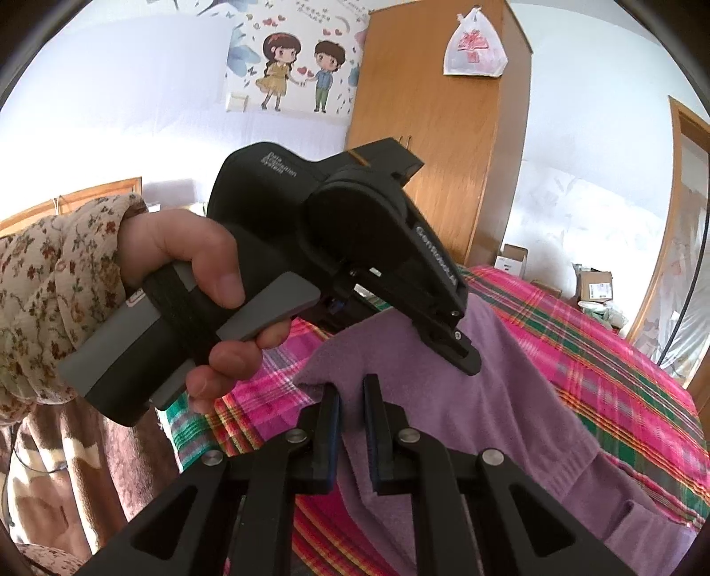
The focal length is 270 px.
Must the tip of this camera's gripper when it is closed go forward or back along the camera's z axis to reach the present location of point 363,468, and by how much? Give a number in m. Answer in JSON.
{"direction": "back", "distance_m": 0.021}

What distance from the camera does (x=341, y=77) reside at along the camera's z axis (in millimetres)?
1108

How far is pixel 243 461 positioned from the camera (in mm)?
68

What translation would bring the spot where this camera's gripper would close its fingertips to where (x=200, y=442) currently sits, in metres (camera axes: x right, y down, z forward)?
(-0.106, 0.054, 0.020)

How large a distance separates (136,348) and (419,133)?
1309 mm

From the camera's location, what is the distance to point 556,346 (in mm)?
331

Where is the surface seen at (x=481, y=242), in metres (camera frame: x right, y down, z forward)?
(0.631, -0.335, 1.193)

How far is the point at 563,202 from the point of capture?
1066 millimetres

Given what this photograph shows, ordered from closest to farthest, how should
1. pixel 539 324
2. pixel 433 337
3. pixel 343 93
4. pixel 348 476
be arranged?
pixel 348 476 → pixel 433 337 → pixel 539 324 → pixel 343 93

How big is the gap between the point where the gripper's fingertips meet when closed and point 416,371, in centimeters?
4.3

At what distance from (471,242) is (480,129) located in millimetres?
499

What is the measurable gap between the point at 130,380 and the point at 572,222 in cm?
169.3

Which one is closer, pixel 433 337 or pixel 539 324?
pixel 433 337

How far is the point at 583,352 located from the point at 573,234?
1.209m

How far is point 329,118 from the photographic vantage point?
1.224m

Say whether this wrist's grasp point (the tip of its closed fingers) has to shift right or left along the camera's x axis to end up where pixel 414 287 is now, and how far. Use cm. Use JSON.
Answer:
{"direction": "right", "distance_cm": 3.0}

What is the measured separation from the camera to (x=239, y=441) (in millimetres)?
159

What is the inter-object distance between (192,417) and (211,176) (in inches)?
47.45

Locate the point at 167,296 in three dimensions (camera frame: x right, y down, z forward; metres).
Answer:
(-0.072, -0.006, 0.089)

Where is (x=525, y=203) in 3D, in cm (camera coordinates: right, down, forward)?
(99.4, -61.8, 124.2)

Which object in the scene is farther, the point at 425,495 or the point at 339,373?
the point at 339,373

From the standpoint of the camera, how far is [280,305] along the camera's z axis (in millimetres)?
108

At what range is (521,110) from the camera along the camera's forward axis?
3.055 ft

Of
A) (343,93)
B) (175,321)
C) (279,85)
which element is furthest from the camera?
(343,93)

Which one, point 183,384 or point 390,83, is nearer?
point 183,384

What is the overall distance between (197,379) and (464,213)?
3.767 feet

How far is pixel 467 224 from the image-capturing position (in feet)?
3.349
